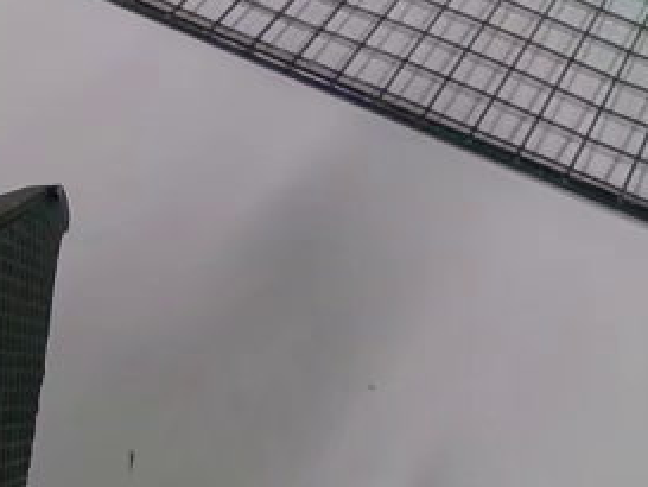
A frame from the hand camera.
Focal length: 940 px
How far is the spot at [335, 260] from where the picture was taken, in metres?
about 0.209 metres
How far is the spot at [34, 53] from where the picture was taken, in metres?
about 0.243 metres
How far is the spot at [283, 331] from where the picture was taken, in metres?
about 0.197 metres
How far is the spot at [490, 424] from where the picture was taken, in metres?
about 0.188 metres
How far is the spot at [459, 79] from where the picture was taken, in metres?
about 0.246 metres
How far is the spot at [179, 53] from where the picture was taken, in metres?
about 0.246 metres
